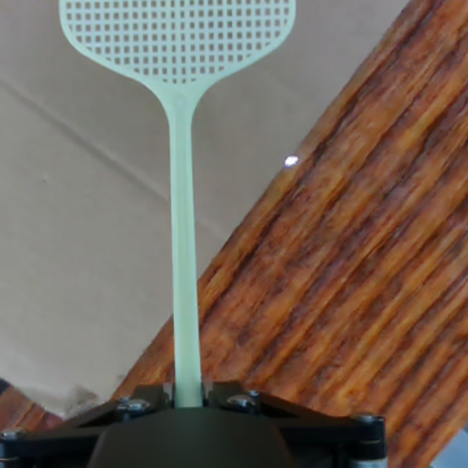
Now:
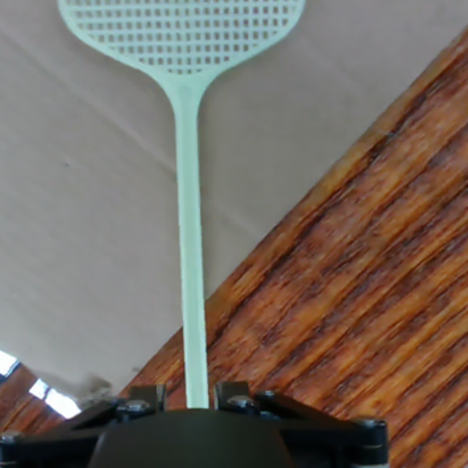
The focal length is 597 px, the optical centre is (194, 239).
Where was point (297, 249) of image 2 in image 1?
[260, 248]
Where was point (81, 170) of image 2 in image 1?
[57, 188]
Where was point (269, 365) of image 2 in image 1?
[246, 363]
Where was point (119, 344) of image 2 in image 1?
[102, 353]
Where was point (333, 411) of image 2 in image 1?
[311, 405]
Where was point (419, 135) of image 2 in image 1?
[355, 135]
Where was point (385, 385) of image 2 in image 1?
[354, 373]
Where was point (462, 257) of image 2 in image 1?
[408, 243]
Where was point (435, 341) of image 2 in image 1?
[395, 325]
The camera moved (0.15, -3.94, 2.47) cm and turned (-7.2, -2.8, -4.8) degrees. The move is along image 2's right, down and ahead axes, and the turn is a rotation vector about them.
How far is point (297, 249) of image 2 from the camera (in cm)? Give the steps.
Match in image 1: (260, 248)
Lens distortion: small
Corrected for the turn = (260, 248) rotated by (7.2, 2.8, 4.8) degrees = (292, 179)
Parallax in y = 179 - 249 = -70 px
Pixels from centre = 179 - 239 = -60 px
Depth = (focal length * move down - pixels from centre * move ahead) / parallax = (597 * (-3.94) - (-60) * 2.47) / (-70) = (-2352.18 - (-148.2)) / (-70) = -2203.98 / (-70) = 31.5 cm
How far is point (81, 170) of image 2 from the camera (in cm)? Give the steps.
Match in image 1: (57, 188)
Lens distortion: small
Corrected for the turn = (57, 188) rotated by (7.2, 2.8, 4.8) degrees = (93, 102)
Parallax in y = 102 - 170 = -68 px
Pixels from centre = 102 - 239 = -137 px
Depth = (focal length * move down - pixels from centre * move ahead) / parallax = (597 * (-3.94) - (-137) * 2.47) / (-68) = (-2352.18 - (-338.39)) / (-68) = -2013.79 / (-68) = 29.6 cm
